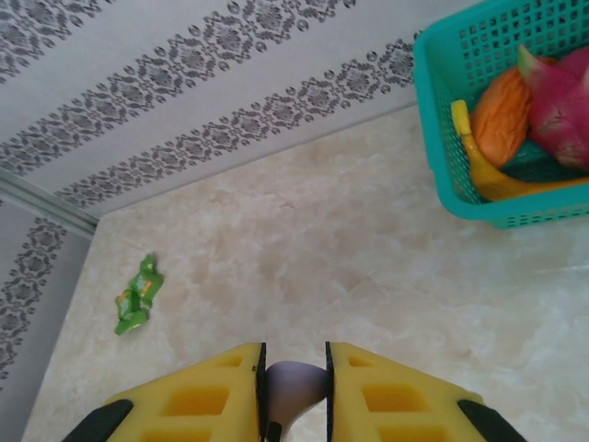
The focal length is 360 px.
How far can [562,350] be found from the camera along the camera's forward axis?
0.309 meters

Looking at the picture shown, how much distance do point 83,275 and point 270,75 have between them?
1.892 ft

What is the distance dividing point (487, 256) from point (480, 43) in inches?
9.66

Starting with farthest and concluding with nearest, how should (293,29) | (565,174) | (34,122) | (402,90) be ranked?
(34,122) → (402,90) → (293,29) → (565,174)

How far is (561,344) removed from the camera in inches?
12.23

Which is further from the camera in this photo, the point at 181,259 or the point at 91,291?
the point at 91,291

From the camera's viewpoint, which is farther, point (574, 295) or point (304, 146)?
point (304, 146)

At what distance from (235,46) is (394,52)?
202 mm

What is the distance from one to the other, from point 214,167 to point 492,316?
0.503m

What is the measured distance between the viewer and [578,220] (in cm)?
34.7

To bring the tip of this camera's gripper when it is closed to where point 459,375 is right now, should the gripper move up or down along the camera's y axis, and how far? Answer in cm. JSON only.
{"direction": "down", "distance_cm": 10.6}

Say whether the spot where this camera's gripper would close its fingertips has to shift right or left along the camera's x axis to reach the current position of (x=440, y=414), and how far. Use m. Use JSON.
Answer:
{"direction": "right", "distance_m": 0.023}

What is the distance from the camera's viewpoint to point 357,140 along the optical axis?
53.9 cm

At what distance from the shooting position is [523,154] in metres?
0.398

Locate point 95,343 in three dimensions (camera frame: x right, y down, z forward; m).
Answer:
(-0.350, 0.209, 0.630)

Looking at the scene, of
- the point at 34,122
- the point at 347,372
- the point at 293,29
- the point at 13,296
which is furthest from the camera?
the point at 13,296

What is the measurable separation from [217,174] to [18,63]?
325 millimetres

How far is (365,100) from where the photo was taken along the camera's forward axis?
52.0cm

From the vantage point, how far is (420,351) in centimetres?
36.5

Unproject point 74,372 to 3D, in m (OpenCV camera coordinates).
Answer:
(-0.384, 0.257, 0.623)

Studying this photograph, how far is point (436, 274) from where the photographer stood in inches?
15.42

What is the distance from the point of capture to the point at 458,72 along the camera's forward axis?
436 mm

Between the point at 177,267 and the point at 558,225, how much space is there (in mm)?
532

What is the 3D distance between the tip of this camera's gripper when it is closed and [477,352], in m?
0.313

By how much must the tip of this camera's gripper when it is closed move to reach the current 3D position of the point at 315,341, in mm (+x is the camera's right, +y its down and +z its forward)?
(24, 102, 334)

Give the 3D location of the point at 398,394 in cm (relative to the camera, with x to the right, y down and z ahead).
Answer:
(2.0, 3.3, 7.0)

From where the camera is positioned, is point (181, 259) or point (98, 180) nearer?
point (181, 259)
